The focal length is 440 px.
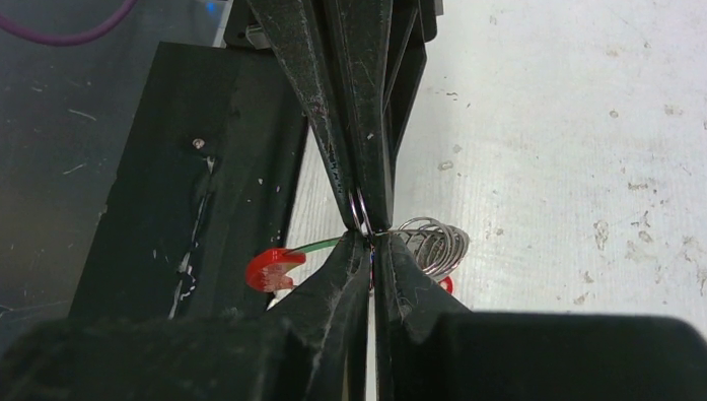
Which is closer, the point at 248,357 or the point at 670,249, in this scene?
the point at 248,357

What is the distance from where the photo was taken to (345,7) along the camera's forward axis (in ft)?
0.39

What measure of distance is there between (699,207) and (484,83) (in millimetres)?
187

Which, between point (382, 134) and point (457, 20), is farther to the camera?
point (457, 20)

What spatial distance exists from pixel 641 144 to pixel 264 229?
0.973ft

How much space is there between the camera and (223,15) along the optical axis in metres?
0.38

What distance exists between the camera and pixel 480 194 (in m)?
0.32

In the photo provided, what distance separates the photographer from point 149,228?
1.070ft

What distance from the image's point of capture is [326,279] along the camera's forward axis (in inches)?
3.97

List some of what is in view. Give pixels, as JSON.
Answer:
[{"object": "keyring", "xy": [432, 244]}]

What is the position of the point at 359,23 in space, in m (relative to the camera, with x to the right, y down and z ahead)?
(0.002, -0.049, 0.120)

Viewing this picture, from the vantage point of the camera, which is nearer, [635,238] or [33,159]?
[635,238]

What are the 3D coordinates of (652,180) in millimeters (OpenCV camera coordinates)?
(228, -15, 319)

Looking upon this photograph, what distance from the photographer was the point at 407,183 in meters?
0.33

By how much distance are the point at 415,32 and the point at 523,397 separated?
0.510ft

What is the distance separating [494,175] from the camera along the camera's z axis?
0.33 m

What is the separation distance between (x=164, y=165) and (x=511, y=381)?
34.7 cm

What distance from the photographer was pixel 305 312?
0.08m
